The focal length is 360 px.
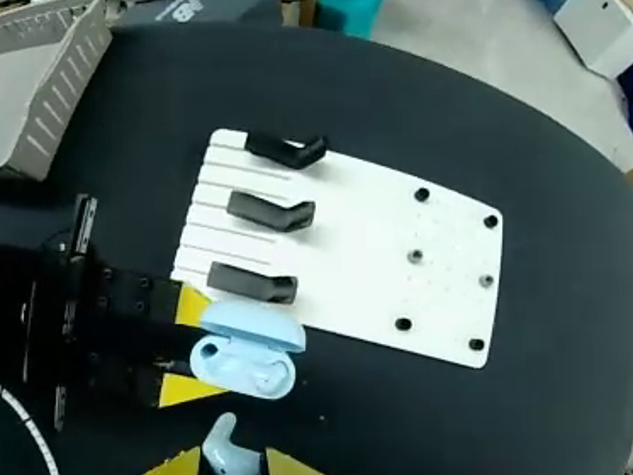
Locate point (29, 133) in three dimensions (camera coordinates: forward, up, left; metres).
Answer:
(0.249, 0.117, 0.255)

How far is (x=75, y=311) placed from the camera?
0.487ft

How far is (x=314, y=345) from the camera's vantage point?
0.958ft

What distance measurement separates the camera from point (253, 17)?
578 mm

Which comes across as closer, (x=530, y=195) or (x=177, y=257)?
(x=177, y=257)

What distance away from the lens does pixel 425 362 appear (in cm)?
30.2

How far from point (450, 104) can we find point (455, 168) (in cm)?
8.9

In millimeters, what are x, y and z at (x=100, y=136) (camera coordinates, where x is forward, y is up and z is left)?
(317, 118, 214)

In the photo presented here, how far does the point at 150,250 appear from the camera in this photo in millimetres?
292

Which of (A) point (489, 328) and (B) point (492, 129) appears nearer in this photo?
(A) point (489, 328)

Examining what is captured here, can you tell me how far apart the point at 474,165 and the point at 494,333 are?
17.5cm

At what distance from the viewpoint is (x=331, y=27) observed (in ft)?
3.543

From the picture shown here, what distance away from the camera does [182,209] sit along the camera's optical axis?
306 millimetres

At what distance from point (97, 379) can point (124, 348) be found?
22 millimetres

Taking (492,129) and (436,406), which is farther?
(492,129)

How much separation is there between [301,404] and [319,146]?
216mm

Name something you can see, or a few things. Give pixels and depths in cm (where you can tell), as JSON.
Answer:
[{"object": "pale blue earbud", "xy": [223, 448]}, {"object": "case", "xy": [246, 363], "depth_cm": 15.2}]

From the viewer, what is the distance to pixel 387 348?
30.0cm
